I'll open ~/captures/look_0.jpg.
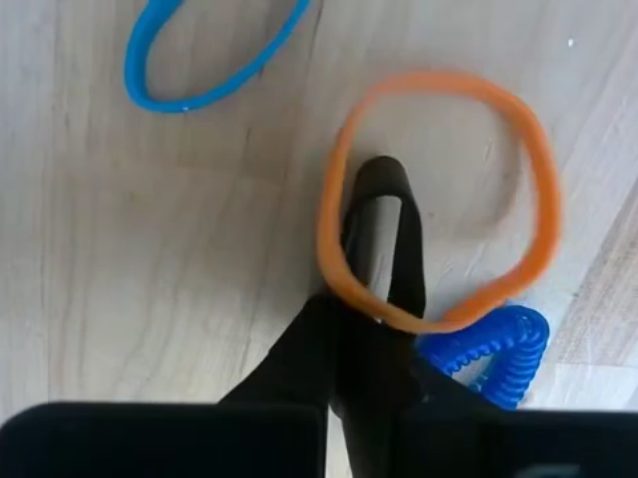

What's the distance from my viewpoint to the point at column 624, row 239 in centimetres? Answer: 11.3 centimeters
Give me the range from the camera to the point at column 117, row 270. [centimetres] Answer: 8.2 centimeters
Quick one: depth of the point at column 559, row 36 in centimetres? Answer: 8.6 centimeters
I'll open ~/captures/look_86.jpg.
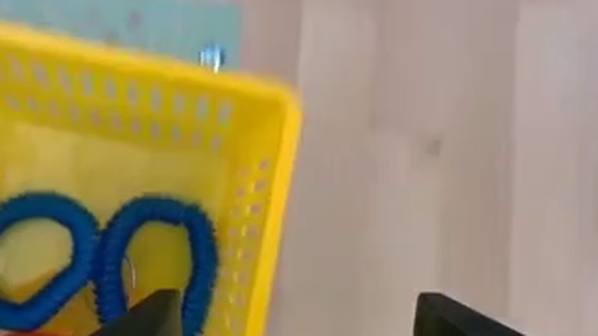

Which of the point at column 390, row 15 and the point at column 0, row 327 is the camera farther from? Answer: the point at column 390, row 15
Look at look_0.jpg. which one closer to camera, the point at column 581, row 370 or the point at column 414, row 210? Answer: the point at column 414, row 210
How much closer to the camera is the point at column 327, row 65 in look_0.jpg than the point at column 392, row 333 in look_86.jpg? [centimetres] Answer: 28.8 centimeters
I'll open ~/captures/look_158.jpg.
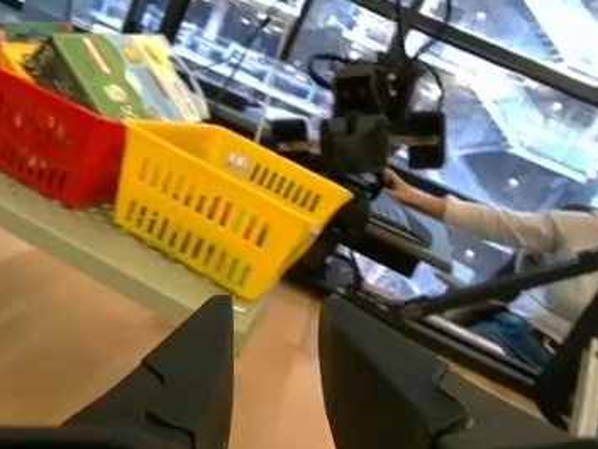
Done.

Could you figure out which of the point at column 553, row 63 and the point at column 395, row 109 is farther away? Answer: the point at column 553, row 63
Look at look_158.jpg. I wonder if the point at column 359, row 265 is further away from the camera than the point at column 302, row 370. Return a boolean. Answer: true
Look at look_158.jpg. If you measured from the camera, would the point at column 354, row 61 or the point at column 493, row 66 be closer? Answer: the point at column 354, row 61
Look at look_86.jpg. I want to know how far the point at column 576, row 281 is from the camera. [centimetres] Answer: 39.0 centimeters
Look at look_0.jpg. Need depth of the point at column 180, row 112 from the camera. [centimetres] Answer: 7.3 centimeters
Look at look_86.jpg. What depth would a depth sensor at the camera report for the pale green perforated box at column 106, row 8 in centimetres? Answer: 35.8 centimeters
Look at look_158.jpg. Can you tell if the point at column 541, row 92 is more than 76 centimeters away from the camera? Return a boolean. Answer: true
